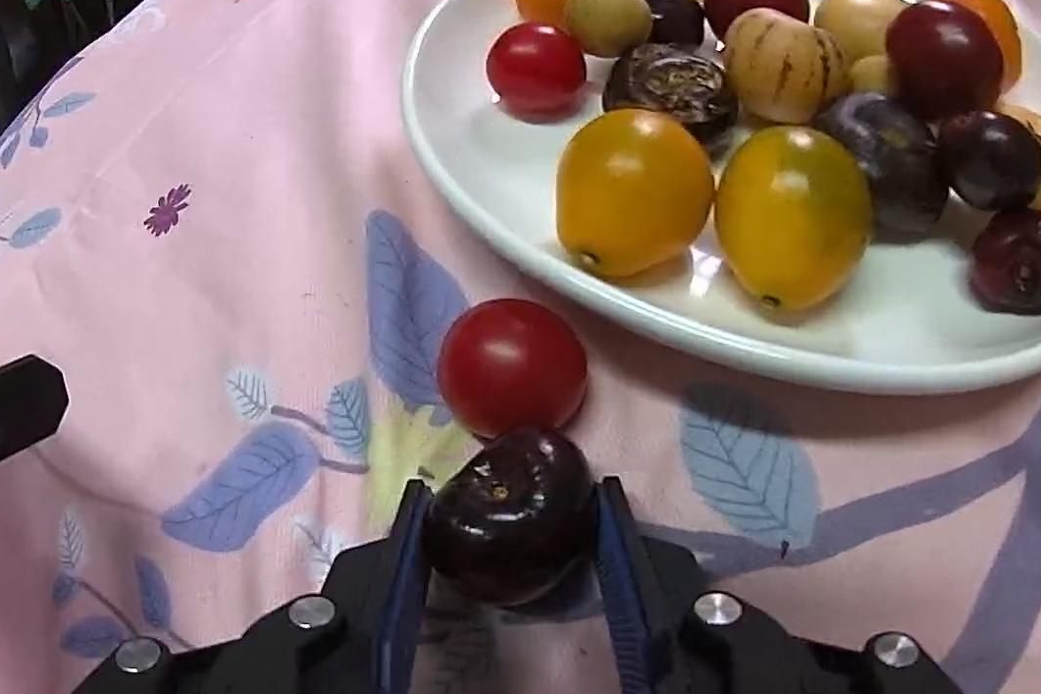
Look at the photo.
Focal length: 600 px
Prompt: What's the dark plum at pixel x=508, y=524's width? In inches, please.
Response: Close to 1.4 inches.

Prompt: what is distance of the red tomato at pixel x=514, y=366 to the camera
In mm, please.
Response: Roughly 123 millimeters from the viewpoint.

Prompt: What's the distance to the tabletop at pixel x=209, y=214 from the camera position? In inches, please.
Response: 8.2 inches.

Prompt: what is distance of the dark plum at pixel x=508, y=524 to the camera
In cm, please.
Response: The dark plum at pixel x=508, y=524 sits about 10.3 centimeters away.

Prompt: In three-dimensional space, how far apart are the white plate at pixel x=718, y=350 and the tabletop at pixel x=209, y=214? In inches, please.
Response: Straight line: 7.6 inches.

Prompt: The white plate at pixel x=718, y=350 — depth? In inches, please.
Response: About 4.2 inches from the camera.

